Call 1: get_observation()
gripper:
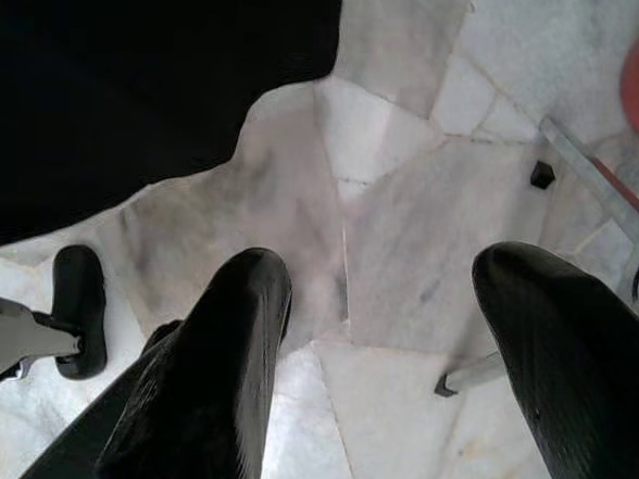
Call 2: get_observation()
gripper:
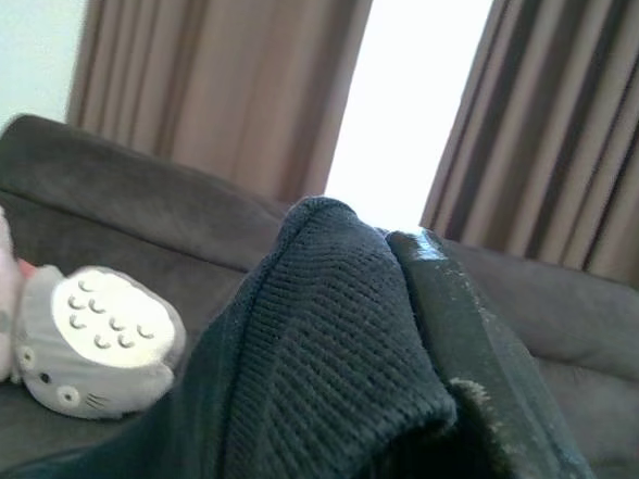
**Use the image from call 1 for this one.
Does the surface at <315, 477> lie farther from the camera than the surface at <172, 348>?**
yes

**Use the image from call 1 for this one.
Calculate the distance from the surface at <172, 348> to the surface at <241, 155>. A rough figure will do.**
57 cm

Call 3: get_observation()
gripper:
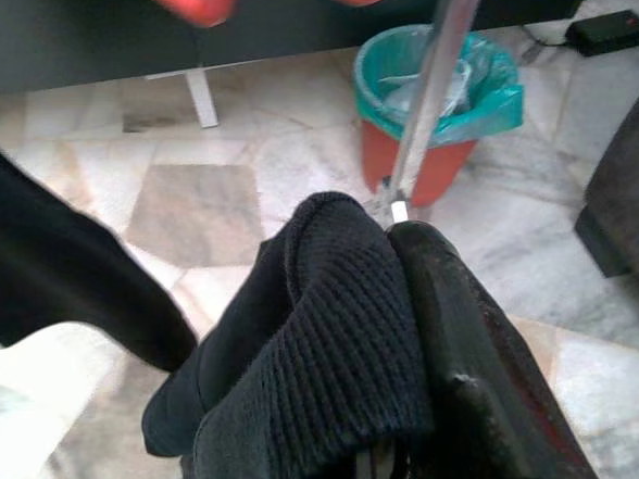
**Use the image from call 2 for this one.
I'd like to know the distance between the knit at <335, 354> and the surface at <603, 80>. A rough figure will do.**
132 cm

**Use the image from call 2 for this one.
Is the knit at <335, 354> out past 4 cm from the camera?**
yes

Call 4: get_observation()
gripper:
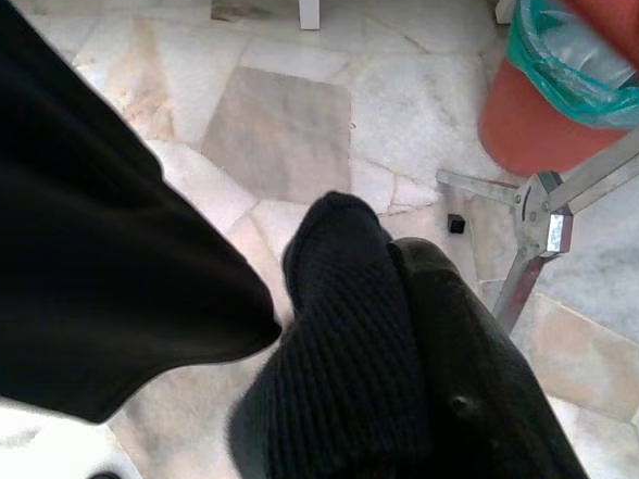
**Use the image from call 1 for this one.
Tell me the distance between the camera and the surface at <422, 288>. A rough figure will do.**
63 cm

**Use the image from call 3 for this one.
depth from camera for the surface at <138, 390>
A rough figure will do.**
72 cm

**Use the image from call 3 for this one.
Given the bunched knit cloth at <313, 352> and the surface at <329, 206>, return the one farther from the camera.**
the surface at <329, 206>

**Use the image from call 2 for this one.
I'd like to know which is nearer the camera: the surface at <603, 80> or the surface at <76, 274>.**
the surface at <76, 274>

